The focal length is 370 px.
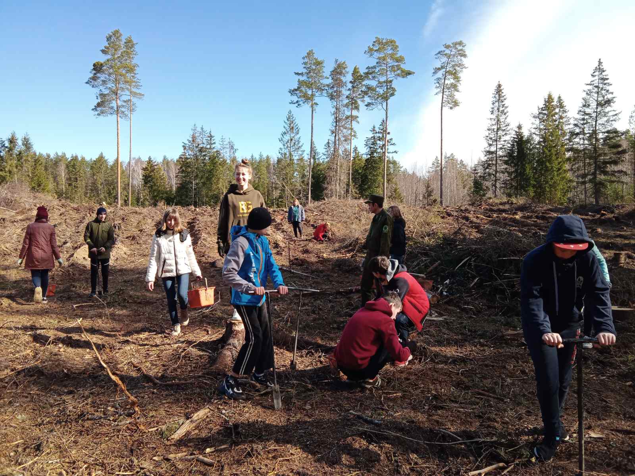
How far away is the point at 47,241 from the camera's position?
773 centimetres

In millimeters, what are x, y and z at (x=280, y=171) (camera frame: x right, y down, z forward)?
(-4535, -8125, 45062)

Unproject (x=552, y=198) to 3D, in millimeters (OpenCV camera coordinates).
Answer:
(21966, -3658, 34500)

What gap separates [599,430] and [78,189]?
68.7m

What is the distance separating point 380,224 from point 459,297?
3273 millimetres

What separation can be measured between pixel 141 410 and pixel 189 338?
1986 mm

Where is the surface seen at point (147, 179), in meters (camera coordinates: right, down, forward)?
(-20.81, -7.13, 45.22)

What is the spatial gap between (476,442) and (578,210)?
21.0 metres

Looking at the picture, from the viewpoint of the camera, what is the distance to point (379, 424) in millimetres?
3227

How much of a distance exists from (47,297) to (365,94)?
28.9 metres

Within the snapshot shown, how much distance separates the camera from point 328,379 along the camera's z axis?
4.26 metres

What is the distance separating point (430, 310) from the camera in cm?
702

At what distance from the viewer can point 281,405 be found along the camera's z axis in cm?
353

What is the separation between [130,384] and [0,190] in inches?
905

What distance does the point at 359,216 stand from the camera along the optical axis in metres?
21.8

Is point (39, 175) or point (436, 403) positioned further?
point (39, 175)

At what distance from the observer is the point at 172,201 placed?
44.5 m

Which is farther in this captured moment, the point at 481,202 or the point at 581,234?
the point at 481,202

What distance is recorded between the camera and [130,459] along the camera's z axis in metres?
2.76

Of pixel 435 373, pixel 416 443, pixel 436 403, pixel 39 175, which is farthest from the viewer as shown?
pixel 39 175

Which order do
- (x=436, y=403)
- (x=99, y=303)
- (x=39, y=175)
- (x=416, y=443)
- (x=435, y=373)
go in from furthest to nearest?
(x=39, y=175)
(x=99, y=303)
(x=435, y=373)
(x=436, y=403)
(x=416, y=443)

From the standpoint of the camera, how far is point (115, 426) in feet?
10.4

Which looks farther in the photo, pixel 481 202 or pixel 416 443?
pixel 481 202
